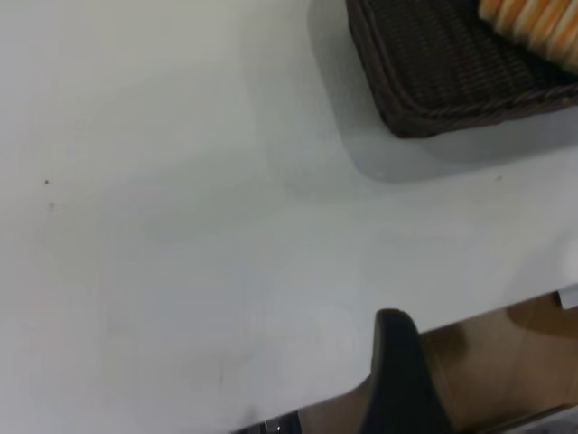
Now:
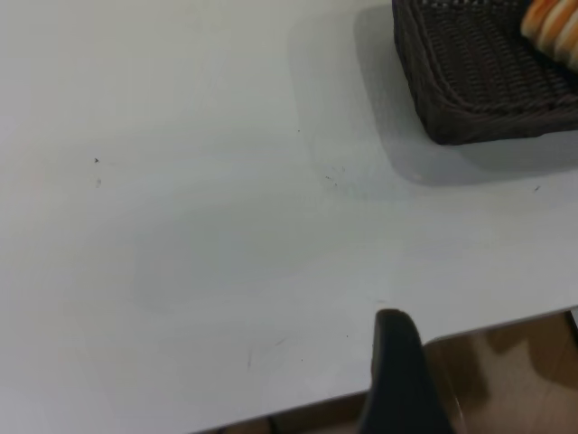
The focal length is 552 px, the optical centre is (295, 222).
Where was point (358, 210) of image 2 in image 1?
[321, 215]
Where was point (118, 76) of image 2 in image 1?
[63, 86]
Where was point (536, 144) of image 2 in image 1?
[497, 132]
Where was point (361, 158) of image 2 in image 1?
[322, 160]
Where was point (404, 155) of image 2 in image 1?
[365, 153]
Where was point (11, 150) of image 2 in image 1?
out of view
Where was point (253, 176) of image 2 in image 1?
[212, 187]
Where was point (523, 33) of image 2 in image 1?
[481, 16]
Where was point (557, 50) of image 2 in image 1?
[516, 33]
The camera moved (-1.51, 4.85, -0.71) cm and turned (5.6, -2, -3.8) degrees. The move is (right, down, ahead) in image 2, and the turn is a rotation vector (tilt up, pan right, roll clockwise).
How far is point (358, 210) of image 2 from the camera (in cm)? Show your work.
In image 1: (321, 215)
Lens distortion: small
With the camera's turn undone = (321, 215) rotated by (-5.6, 2, 3.8) degrees = (339, 271)
Disparity in y = 271 - 210 = 61 px
Pixels from centre = 271 - 222 = 49 px
Depth = (focal length · move down - pixels from centre · move ahead) / disparity = (552 · 4.85 - 49 · (-0.71)) / 61 = (2677.2 - (-34.79)) / 61 = 2711.99 / 61 = 44.5 cm
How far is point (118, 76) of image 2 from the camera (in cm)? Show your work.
In image 1: (63, 86)
Lens distortion: small
With the camera's turn undone = (63, 86) rotated by (-5.6, 2, 3.8) degrees = (97, 130)
Disparity in y = 130 - 76 = 54 px
Pixels from centre = 130 - 222 = -92 px
Depth = (focal length · move down - pixels from centre · move ahead) / disparity = (552 · 4.85 - (-92) · (-0.71)) / 54 = (2677.2 - 65.32) / 54 = 2611.88 / 54 = 48.4 cm
